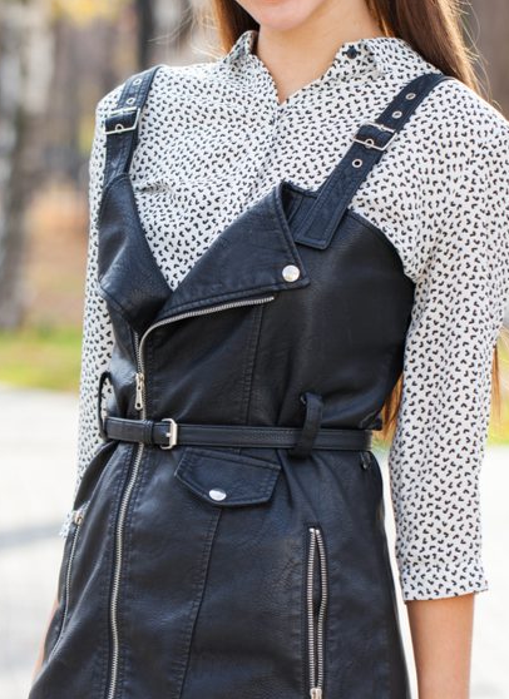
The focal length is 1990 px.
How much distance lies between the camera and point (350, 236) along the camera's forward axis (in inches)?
88.4

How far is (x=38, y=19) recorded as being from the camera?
16502 mm

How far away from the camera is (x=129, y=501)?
225 cm

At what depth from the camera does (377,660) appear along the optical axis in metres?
2.22

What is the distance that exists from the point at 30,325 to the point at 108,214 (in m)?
15.3

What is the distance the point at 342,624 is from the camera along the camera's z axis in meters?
2.19

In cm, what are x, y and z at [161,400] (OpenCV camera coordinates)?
(-11, 6, 227)

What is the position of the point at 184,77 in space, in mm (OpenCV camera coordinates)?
(-88, -346, 2523)

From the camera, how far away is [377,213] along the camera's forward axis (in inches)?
88.7

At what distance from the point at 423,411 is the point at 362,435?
7 centimetres

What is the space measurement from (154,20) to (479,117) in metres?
21.3

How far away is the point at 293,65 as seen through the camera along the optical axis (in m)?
2.44

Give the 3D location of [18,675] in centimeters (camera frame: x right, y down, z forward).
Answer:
(-76, 105, 639)

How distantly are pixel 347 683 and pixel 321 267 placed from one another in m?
0.46

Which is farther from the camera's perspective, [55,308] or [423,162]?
[55,308]

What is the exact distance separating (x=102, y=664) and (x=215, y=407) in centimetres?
32

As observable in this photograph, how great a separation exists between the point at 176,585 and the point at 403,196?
0.51 m

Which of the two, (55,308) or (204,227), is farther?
(55,308)

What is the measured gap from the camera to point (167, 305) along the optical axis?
7.36 ft

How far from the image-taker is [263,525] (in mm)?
2182
